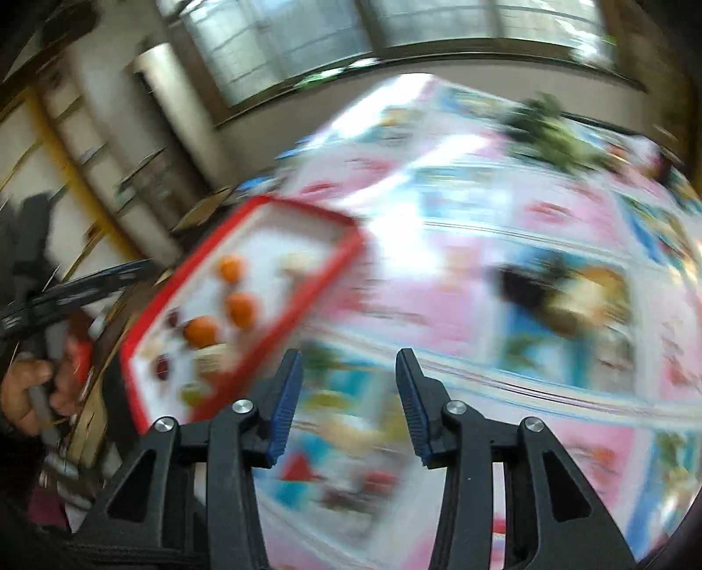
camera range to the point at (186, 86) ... 123.9 centimeters
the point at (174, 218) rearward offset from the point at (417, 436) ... 140.1 centimeters
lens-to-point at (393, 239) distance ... 26.7 centimeters
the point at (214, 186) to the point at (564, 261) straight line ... 199.2 centimeters
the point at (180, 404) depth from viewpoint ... 21.2 centimeters
